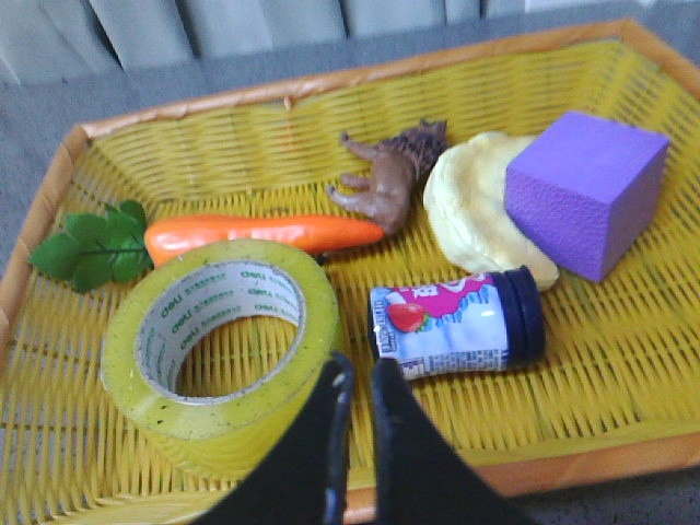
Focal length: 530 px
Input: The tape at (220,283) would fall on which page of a book spread, right or left, if the image is printed as-is?
Output: left
Input: Swinging the camera right or left: which one points it more away from the yellow basket at (606,409)?
Output: left
Input: Drawing a vertical line through the small bottle at (479,322), how many of the tape at (220,283) and the small bottle at (479,322) lie strictly to its right in the picture: none or one?
Output: none
Input: If the picture were flipped upside down, would the purple block at (584,185) be below the small bottle at (479,322)?
Output: yes
